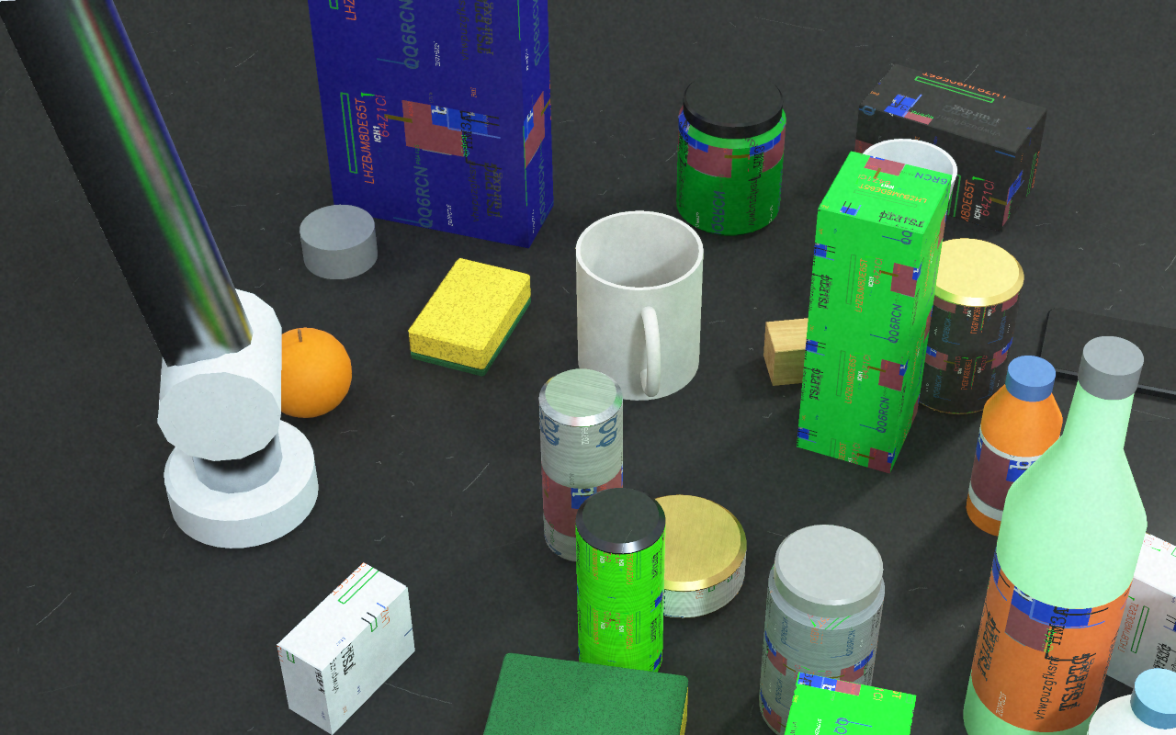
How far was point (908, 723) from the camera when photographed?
3.050ft

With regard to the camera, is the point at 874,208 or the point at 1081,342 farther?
the point at 1081,342

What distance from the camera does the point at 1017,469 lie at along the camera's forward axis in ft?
3.947

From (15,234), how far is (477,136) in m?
0.397

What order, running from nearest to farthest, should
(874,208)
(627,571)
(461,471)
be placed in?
(627,571)
(874,208)
(461,471)

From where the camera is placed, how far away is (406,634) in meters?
1.161

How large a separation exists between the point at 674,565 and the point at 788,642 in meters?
0.141

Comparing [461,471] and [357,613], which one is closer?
[357,613]

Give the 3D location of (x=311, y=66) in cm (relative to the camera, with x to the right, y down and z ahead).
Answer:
(-25.3, -27.6, 169.0)

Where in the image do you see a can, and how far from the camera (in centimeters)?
(620, 579), 108.0 centimeters

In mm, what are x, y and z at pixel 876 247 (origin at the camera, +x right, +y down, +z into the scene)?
(183, -76, 1172)

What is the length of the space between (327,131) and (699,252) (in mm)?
346

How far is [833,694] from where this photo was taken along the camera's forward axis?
94.4cm

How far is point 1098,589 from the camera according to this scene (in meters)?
0.995

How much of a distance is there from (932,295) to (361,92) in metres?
0.478

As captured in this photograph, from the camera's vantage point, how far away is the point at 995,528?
124.4 centimetres

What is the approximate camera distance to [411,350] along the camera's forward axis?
1383 millimetres

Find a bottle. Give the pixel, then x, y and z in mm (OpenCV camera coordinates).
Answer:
[1012, 437], at (273, 45, 1188)

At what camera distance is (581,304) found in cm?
132.8
